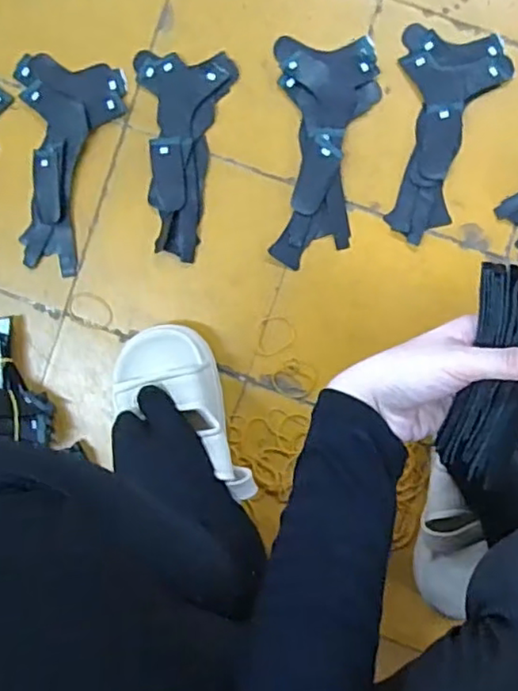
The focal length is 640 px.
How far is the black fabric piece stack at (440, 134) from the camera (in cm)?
62.2
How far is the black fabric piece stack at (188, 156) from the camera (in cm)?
63.1
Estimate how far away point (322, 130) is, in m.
0.623
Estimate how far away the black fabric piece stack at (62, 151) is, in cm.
63.8
